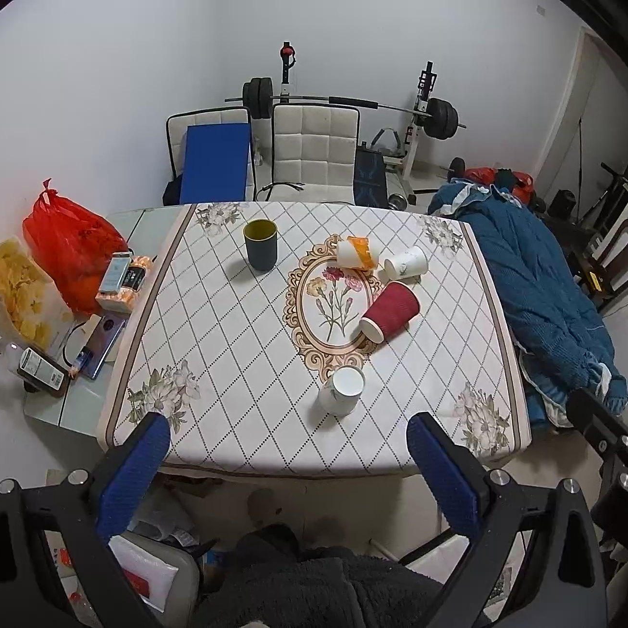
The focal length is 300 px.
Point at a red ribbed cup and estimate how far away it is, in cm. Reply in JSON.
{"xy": [391, 311], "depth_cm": 54.5}
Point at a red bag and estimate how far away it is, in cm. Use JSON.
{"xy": [67, 241], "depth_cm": 53.1}
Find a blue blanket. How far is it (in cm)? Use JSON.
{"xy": [540, 294], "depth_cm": 105.2}
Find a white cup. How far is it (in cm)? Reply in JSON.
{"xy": [405, 262], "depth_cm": 62.7}
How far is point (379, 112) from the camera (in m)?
1.85
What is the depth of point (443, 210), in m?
1.60
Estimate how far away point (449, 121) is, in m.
1.47
